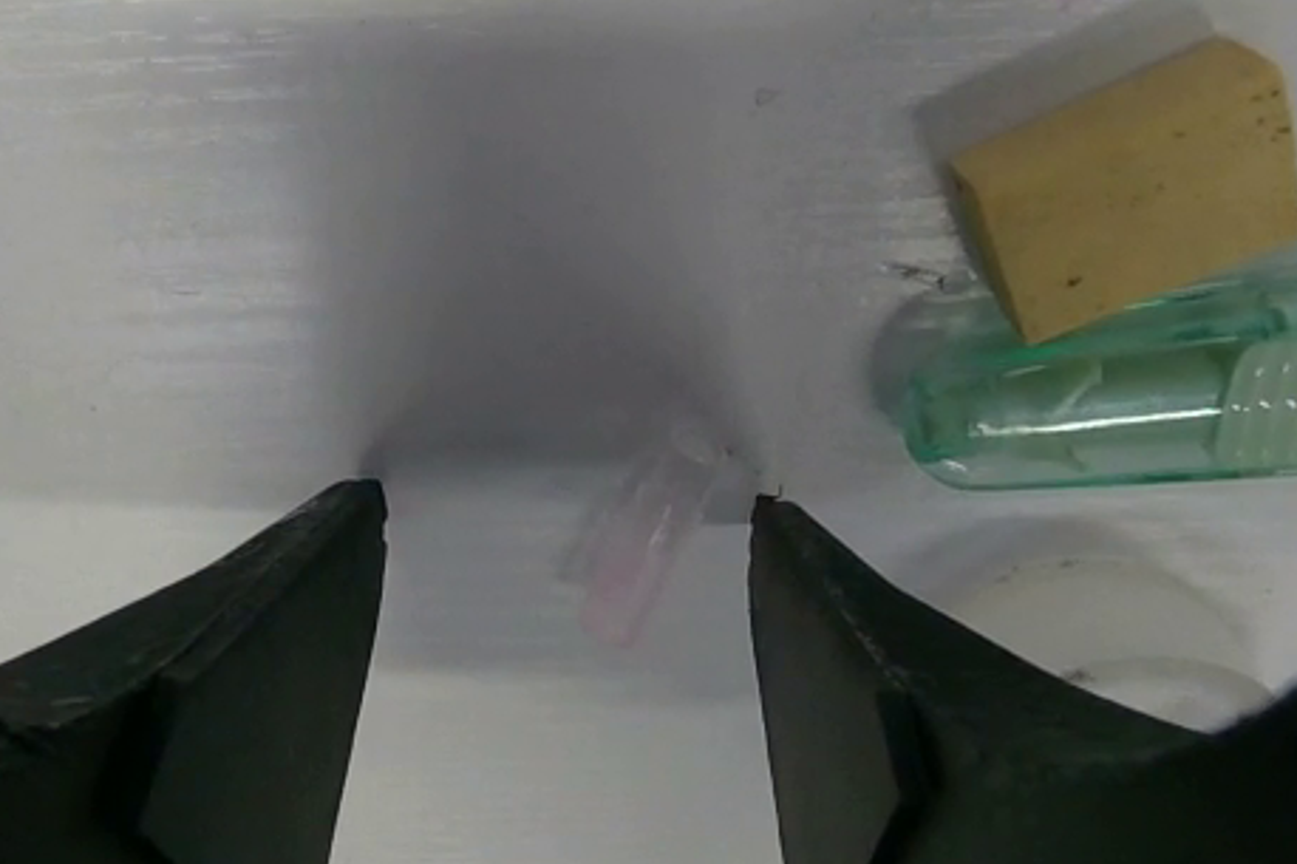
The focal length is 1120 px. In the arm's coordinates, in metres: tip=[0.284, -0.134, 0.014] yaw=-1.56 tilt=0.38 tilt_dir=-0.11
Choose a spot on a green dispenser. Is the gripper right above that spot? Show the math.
Green dispenser: at (1199, 386)
Spot straight below the gripper: (557, 498)
Offset right in the image ≈ 0.078 m
Offset up in the image ≈ 0.022 m
Image right, in the arm's axes = (cos(yaw), sin(yaw)) = (cos(-1.56), sin(-1.56)) = (0.011, -1.000)
Image up, in the arm's axes = (-sin(yaw), cos(yaw)) = (1.000, 0.011)
Move = offset right · image right + offset up · image up = 0.078 · (0.011, -1.000) + 0.022 · (1.000, 0.011) = (0.023, -0.078) m
Target = tip + move = (0.284, -0.134) + (0.023, -0.078) = (0.307, -0.212) m
Distance to move = √(0.023² + (-0.078)²) = 0.081 m
Lined up (within 0.02 m)? 0.081 ≥ 0.02, so no
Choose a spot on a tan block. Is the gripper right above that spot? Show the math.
Tan block: at (1128, 185)
Spot straight below the gripper: (557, 498)
Offset right in the image ≈ 0.063 m
Offset up in the image ≈ 0.048 m
Image right, in the arm's axes = (cos(yaw), sin(yaw)) = (cos(-1.56), sin(-1.56)) = (0.011, -1.000)
Image up, in the arm's axes = (-sin(yaw), cos(yaw)) = (1.000, 0.011)
Move = offset right · image right + offset up · image up = 0.063 · (0.011, -1.000) + 0.048 · (1.000, 0.011) = (0.049, -0.062) m
Target = tip + move = (0.284, -0.134) + (0.049, -0.062) = (0.333, -0.196) m
Distance to move = √(0.049² + (-0.062)²) = 0.079 m
Lined up (within 0.02 m)? 0.079 ≥ 0.02, so no
